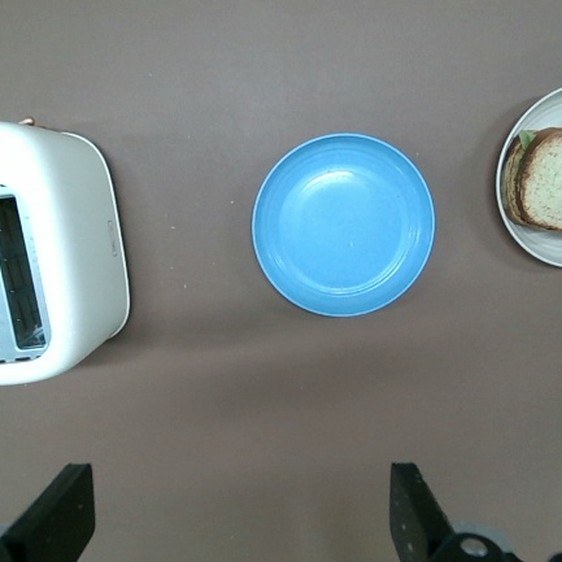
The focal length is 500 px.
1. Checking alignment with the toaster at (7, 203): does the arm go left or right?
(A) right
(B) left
(B) left
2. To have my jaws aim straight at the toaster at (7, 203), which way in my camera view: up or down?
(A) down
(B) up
(B) up
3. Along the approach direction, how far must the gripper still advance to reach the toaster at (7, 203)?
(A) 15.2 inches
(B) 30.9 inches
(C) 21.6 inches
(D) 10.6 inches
(D) 10.6 inches
